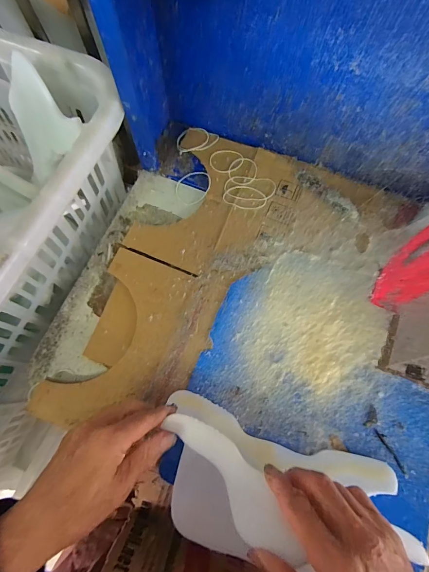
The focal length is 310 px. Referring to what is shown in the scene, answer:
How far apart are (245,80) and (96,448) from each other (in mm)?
467

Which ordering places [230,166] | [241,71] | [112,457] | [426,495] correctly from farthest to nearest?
1. [230,166]
2. [241,71]
3. [426,495]
4. [112,457]

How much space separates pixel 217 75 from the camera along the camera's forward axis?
433mm

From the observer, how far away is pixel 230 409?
380 millimetres

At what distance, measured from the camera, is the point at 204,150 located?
1.685 feet

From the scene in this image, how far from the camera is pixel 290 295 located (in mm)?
425

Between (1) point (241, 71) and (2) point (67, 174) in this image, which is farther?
(1) point (241, 71)

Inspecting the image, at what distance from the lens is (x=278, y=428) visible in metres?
0.373

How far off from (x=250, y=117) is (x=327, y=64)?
131 millimetres

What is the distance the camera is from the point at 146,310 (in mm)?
425

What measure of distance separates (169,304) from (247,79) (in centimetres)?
32.3

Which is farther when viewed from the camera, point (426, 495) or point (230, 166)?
point (230, 166)

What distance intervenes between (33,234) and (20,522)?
263 mm

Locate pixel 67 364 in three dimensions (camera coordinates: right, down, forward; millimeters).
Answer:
(-198, 105, 415)

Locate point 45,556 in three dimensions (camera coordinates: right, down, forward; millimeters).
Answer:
(-124, 199, 228)

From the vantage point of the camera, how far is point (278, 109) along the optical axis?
0.438 m

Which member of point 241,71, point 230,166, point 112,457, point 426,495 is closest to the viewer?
point 112,457

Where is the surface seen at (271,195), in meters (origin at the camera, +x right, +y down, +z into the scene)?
(0.089, -0.141, 0.484)

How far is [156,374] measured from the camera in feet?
1.301

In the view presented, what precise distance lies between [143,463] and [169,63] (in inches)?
20.04

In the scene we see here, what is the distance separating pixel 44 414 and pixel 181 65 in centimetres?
50.4

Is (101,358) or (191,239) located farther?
(191,239)

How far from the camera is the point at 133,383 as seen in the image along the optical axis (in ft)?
1.284
